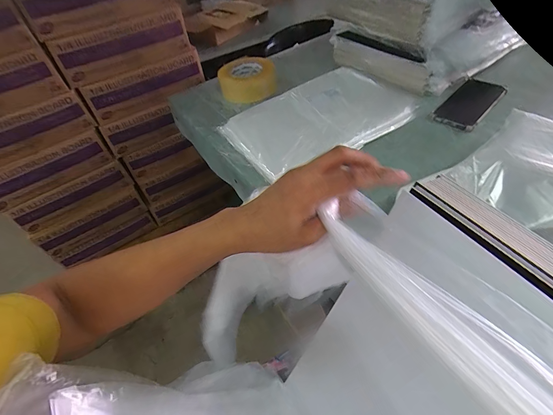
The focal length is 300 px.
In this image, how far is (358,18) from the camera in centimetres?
66.8

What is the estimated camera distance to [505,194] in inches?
13.34

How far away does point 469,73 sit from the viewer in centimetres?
64.2

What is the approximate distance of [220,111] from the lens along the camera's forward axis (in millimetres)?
750

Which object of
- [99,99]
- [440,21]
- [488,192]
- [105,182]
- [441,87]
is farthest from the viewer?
[105,182]

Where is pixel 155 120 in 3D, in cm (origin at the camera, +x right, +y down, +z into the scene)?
(-49.4, -35.7, 124.6)

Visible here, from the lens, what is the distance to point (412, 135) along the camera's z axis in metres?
0.578

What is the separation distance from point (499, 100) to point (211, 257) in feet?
2.193

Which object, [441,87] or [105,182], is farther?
[105,182]

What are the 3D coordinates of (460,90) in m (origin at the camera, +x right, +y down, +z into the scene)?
(0.396, -0.252, 0.653)

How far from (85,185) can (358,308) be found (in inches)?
49.67

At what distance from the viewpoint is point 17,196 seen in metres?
1.129

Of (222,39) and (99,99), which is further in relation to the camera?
(222,39)

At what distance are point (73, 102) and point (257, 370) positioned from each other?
112.4 centimetres

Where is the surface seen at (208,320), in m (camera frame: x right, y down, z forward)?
(-0.082, 0.135, 0.365)

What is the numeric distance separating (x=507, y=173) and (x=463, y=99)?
361 mm

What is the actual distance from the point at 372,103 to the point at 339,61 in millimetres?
220

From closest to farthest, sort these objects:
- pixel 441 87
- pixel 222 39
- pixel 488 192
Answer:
pixel 488 192 < pixel 441 87 < pixel 222 39

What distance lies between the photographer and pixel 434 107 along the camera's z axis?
0.630m

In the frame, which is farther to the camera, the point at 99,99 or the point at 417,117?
the point at 99,99

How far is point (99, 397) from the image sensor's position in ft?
0.599

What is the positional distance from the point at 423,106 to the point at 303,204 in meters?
0.526

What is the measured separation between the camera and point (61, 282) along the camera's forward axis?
29.0 centimetres
